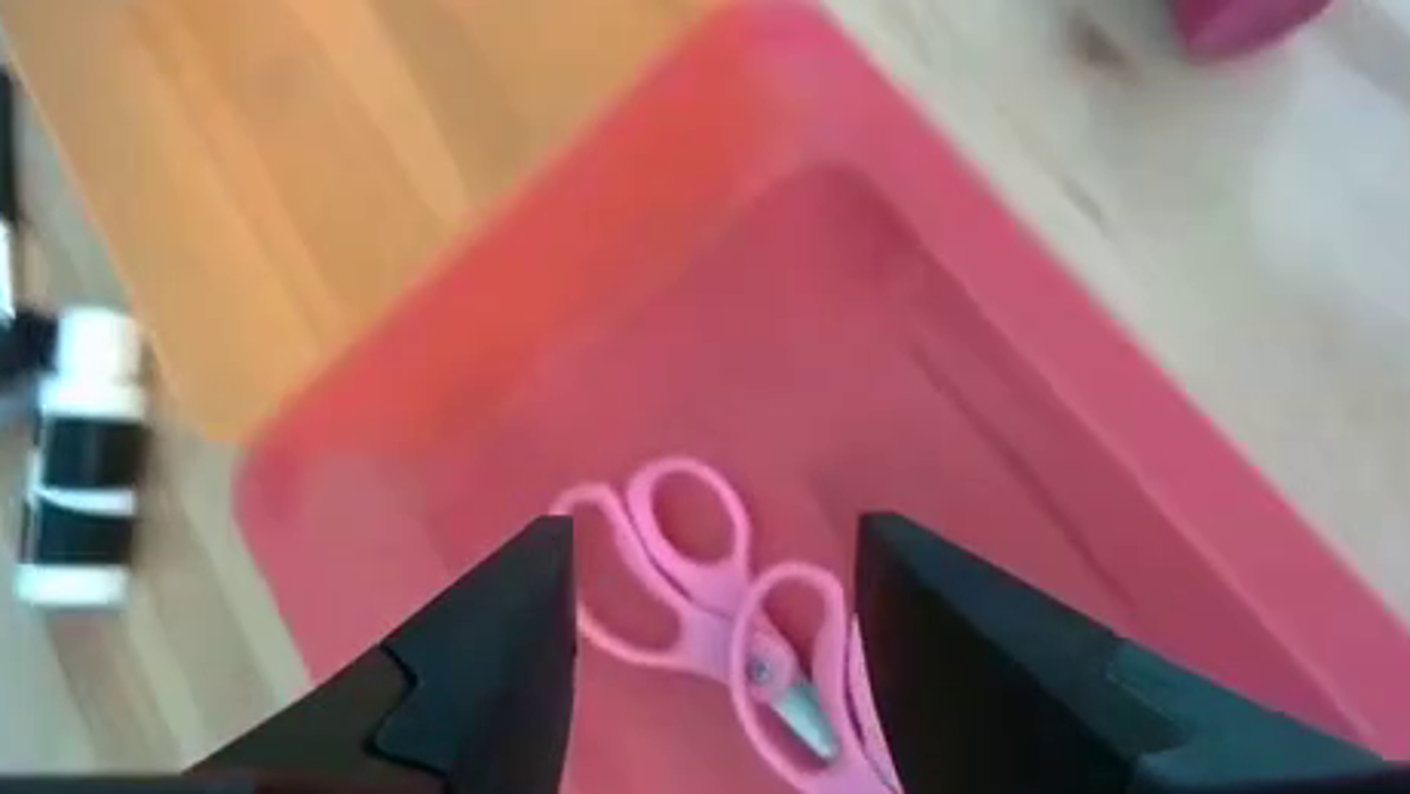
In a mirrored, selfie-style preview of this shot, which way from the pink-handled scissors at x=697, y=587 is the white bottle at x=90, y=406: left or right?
right

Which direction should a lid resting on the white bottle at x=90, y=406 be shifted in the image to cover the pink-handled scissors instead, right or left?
right

